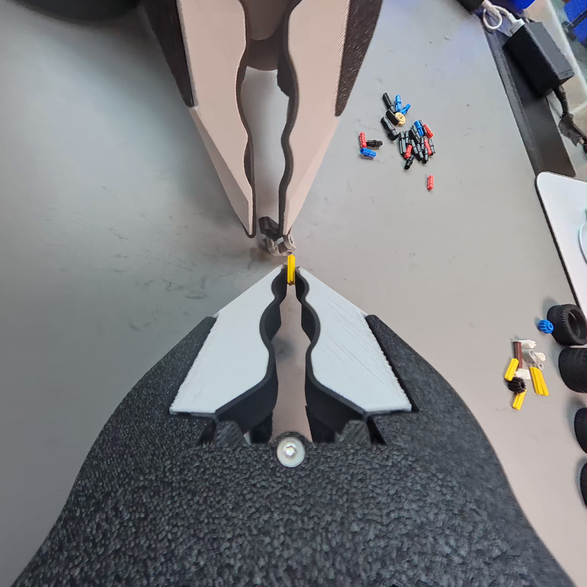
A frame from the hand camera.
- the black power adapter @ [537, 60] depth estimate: 36.8 centimeters
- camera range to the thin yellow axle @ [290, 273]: 13.8 centimeters
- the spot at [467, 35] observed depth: 34.8 centimeters
